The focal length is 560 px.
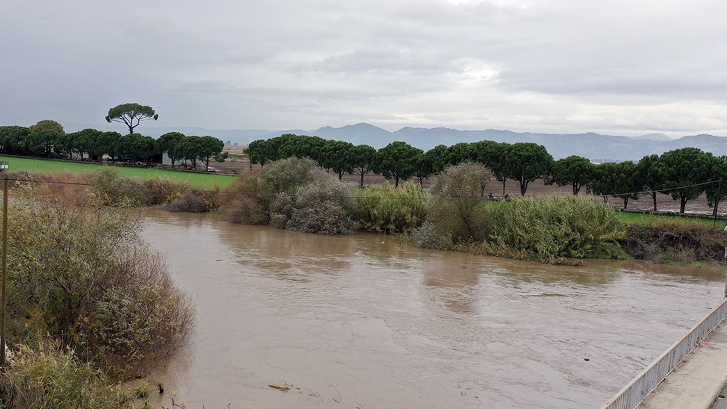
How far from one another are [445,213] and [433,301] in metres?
13.3

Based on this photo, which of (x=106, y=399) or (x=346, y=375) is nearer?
(x=106, y=399)

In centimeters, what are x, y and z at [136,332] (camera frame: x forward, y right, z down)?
(1277, -526, 298)

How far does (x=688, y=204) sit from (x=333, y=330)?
45959mm

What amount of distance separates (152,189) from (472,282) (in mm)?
35499

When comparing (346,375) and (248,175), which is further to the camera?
(248,175)

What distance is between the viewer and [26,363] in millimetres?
10147

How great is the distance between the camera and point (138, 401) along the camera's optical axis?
38.4ft

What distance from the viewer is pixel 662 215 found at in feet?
127

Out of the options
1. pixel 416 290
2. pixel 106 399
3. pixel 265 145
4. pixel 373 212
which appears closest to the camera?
pixel 106 399

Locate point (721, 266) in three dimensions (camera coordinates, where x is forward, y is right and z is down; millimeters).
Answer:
(31829, 19425, 3358)

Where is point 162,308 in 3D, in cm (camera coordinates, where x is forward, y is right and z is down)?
(1337, -487, 252)

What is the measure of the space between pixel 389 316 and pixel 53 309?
1065cm

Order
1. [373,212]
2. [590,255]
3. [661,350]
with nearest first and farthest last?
1. [661,350]
2. [590,255]
3. [373,212]

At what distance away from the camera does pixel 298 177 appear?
1671 inches

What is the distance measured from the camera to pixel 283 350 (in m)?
15.4

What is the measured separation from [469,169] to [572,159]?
18.0m

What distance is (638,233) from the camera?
115ft

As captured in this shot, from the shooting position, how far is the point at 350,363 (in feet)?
48.5

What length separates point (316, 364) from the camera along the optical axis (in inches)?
574

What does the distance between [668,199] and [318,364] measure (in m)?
42.7

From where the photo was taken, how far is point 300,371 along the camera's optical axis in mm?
14053
